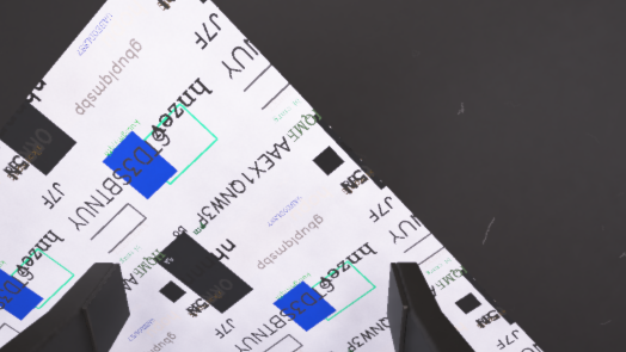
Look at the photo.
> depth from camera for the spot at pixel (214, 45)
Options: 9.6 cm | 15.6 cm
15.6 cm
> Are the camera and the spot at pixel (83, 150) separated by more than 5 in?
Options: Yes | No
Yes
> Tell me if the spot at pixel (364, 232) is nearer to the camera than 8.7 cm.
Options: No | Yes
No
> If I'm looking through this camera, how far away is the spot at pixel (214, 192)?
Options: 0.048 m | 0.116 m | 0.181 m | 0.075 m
0.181 m
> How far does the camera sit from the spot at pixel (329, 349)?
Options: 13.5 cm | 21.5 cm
21.5 cm
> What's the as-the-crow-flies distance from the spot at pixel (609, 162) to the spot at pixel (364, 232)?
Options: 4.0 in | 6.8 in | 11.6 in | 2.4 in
4.0 in
